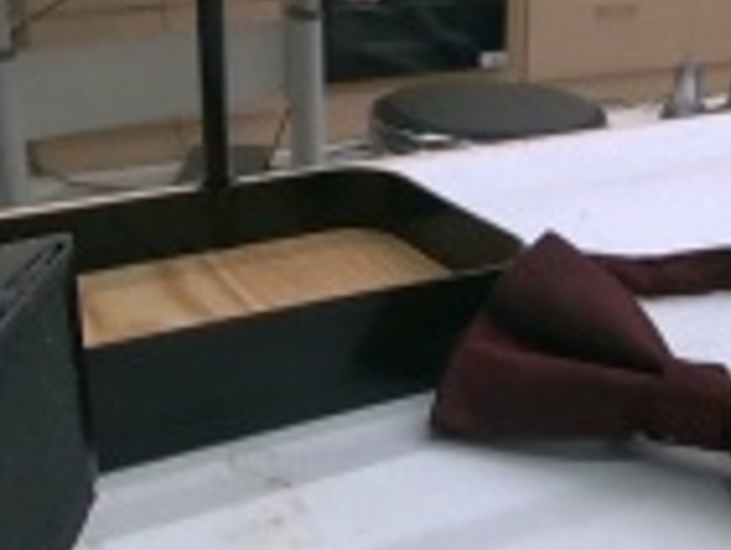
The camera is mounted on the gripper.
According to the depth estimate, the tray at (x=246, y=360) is 0.26 meters from the camera.
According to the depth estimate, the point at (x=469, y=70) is 3.05 meters from the camera.
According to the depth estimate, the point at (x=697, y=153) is 0.49 meters from the camera.
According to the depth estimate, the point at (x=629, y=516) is 0.23 meters from the camera.
